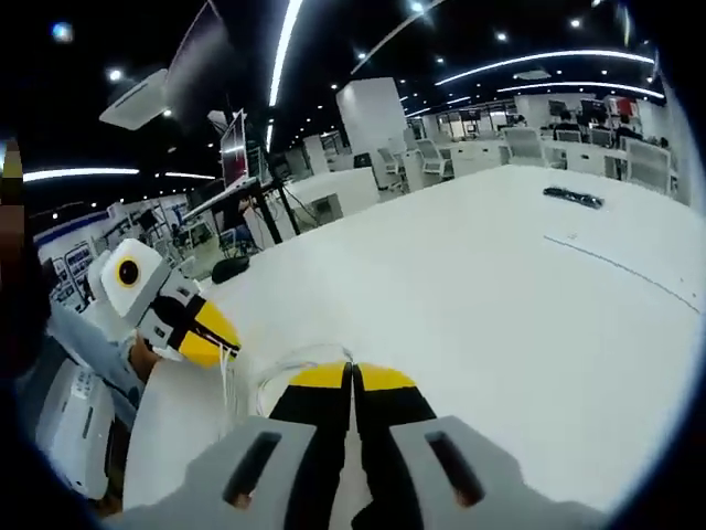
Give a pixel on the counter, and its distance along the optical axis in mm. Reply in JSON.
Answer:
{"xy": [530, 297], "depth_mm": 171}

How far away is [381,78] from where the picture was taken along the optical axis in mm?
3761

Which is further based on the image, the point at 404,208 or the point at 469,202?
the point at 404,208

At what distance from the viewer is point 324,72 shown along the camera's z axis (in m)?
3.29

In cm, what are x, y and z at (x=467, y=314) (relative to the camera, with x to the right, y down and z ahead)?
(10.3, 4.6, 18.7)

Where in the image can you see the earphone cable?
(288, 362)

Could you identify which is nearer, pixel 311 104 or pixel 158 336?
pixel 158 336

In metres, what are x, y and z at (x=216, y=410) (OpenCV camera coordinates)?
(-0.125, 0.136, 0.156)

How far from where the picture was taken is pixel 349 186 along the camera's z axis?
2.00 metres

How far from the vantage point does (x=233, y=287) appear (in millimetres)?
407

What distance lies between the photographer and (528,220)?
0.30 m

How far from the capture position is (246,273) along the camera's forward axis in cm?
45.4

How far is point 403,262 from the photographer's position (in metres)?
0.31

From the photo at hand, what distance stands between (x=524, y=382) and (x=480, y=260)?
0.566 feet

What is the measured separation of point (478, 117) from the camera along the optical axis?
4.18 meters

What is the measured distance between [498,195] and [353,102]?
461.5cm

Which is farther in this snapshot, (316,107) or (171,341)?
(316,107)

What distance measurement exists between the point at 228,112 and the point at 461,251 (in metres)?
0.97

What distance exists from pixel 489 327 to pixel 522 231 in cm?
21.0
